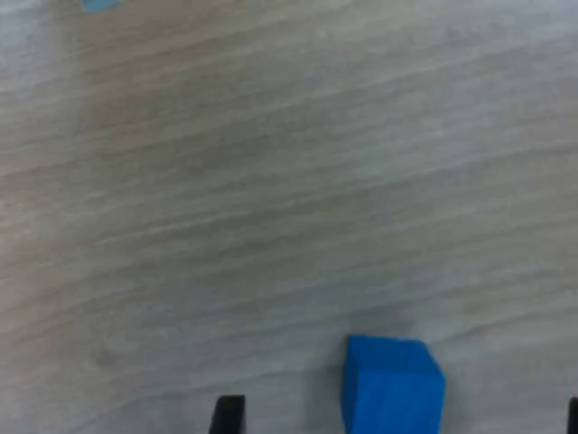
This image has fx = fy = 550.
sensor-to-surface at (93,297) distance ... 180 mm
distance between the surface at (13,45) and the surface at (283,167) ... 87 mm
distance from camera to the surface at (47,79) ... 165 mm
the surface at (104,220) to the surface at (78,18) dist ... 60 mm
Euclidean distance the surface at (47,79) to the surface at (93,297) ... 69 mm
